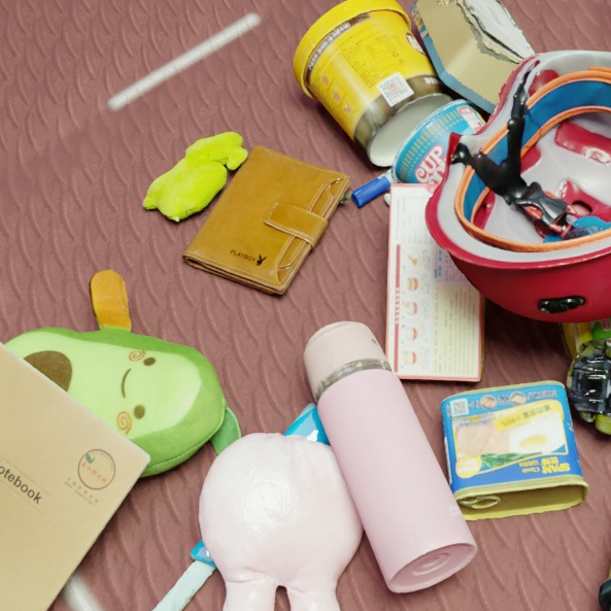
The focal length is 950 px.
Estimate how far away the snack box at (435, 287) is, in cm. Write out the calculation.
Edge pixels: (434, 186), (429, 381)
True size across the view: about 15.5 cm
Size in pixels = sqrt((434 - 429)^2 + (381 - 186)^2) = 195 px
Distance = focal length * true size / size in pixels = 950 * 15.5 / 195 = 75.5 cm
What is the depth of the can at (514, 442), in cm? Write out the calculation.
Edge pixels: (446, 459), (576, 442)
True size across the view: about 9.8 cm
Size in pixels = sqrt((576 - 446)^2 + (459 - 442)^2) = 131 px
Distance = focal length * true size / size in pixels = 950 * 9.8 / 131 = 71.1 cm
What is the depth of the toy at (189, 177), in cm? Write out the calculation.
Edge pixels: (159, 213), (240, 135)
True size across the view: about 10.2 cm
Size in pixels = sqrt((240 - 159)^2 + (213 - 135)^2) = 112 px
Distance = focal length * true size / size in pixels = 950 * 10.2 / 112 = 86.5 cm
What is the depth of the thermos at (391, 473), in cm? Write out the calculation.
Edge pixels: (323, 326), (439, 583)
True size across the view: about 20.4 cm
Size in pixels = sqrt((439 - 323)^2 + (583 - 326)^2) = 282 px
Distance = focal length * true size / size in pixels = 950 * 20.4 / 282 = 68.7 cm
